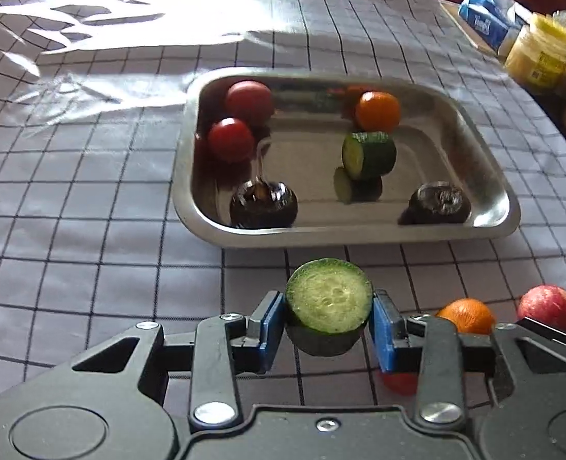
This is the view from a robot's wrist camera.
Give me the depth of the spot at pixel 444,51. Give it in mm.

470

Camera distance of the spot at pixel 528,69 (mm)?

435

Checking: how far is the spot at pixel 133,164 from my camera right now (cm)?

28.2

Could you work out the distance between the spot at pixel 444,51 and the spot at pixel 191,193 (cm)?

43.9

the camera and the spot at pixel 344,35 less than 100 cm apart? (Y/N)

Y.

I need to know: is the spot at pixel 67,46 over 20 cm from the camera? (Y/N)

Y.

